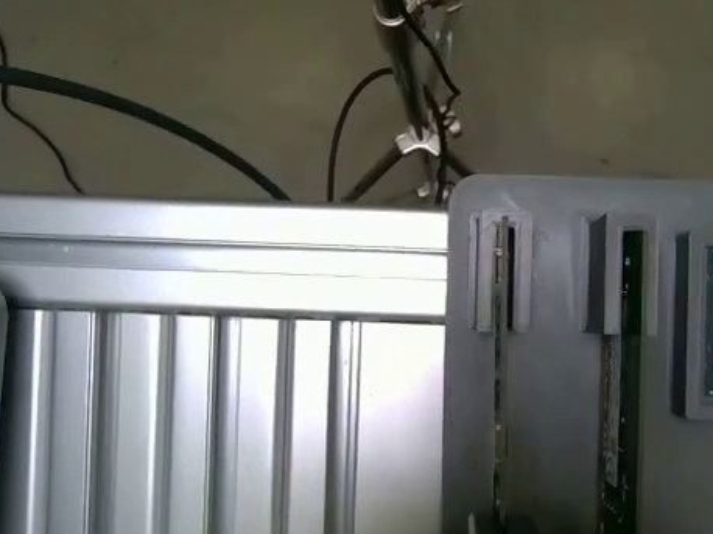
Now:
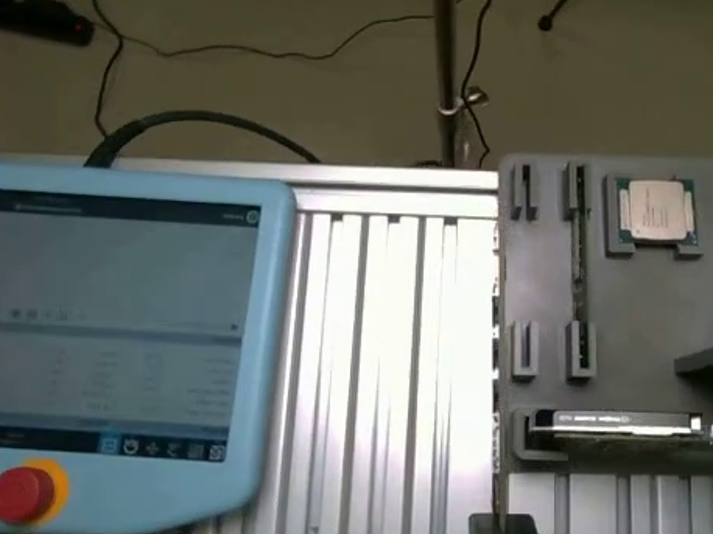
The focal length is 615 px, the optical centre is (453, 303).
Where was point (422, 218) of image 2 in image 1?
[286, 319]
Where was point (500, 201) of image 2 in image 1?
[450, 287]
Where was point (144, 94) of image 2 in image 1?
out of view
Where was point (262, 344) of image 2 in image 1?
out of view
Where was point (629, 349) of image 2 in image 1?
out of view
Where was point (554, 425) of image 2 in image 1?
out of view
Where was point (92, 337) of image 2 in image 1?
out of view
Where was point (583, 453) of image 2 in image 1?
out of view
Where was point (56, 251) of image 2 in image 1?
out of view
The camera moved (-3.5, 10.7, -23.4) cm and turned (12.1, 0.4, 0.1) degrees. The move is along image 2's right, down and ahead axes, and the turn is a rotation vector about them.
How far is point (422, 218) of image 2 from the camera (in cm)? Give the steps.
Same point in image 1: (286, 319)
Lens distortion: small
Corrected for the turn = (286, 319) rotated by (-12.1, -0.4, -0.1) degrees = (277, 452)
Disparity in y = 452 - 218 = 234 px
Pixels from centre = 452 - 303 = 149 px
Depth = (focal length × move down - pixels from centre × move ahead) / disparity = (615 × 10.7 - 149 × (-23.4)) / 234 = (6580.5 - (-3486.6)) / 234 = 10067.1 / 234 = 43.0 cm
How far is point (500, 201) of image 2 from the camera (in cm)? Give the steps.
Same point in image 1: (450, 287)
Lens distortion: small
Corrected for the turn = (450, 287) rotated by (-12.1, -0.4, -0.1) degrees = (446, 418)
Disparity in y = 418 - 201 = 217 px
Pixels from centre = 418 - 303 = 115 px
Depth = (focal length × move down - pixels from centre × move ahead) / disparity = (615 × 10.7 - 115 × (-23.4)) / 217 = (6580.5 - (-2691)) / 217 = 9271.5 / 217 = 42.7 cm
